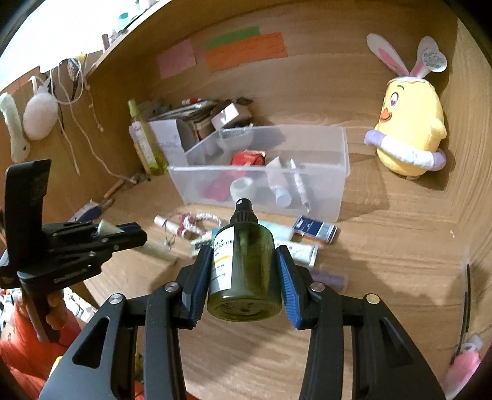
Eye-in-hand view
Between the yellow bunny plush and the dark green bottle, which is nearer the lens?
Options: the dark green bottle | the yellow bunny plush
=> the dark green bottle
The dark green bottle — how wide is it in reality?
Options: 0.9 centimeters | 1.4 centimeters | 3.5 centimeters | 2.2 centimeters
=> 3.5 centimeters
Please compute the straight-line distance between the dark green bottle located at (245, 281) and the yellow bunny plush located at (397, 143).
Options: 44.3 centimeters | 27.3 centimeters | 16.8 centimeters
=> 27.3 centimeters
